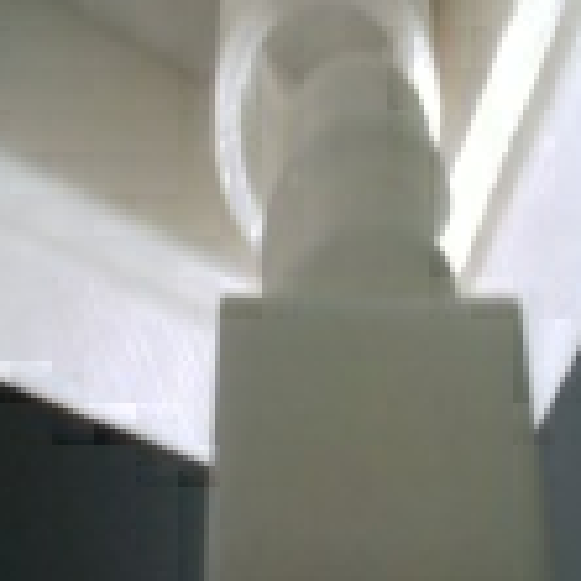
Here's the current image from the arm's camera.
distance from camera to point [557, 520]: 195 millimeters
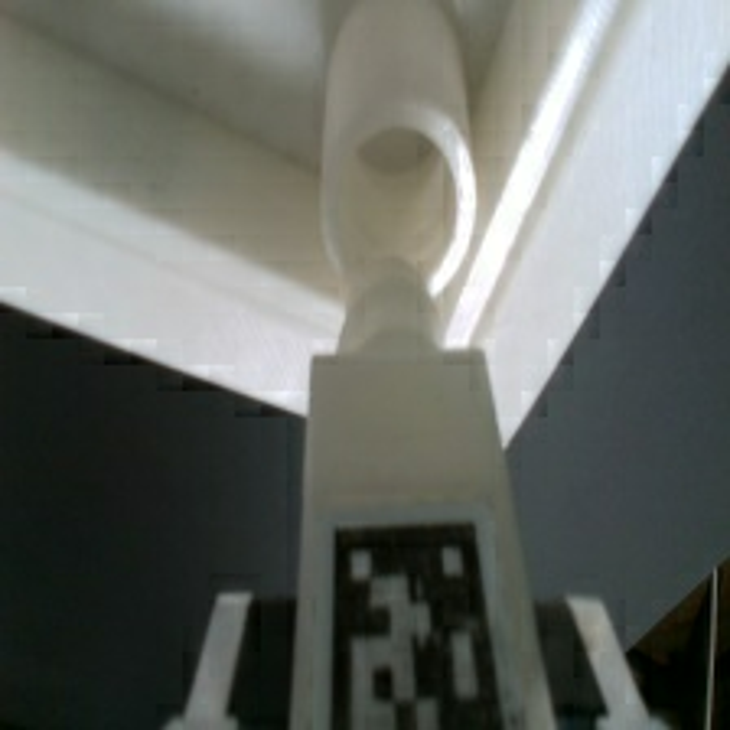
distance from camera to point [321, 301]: 120 millimeters
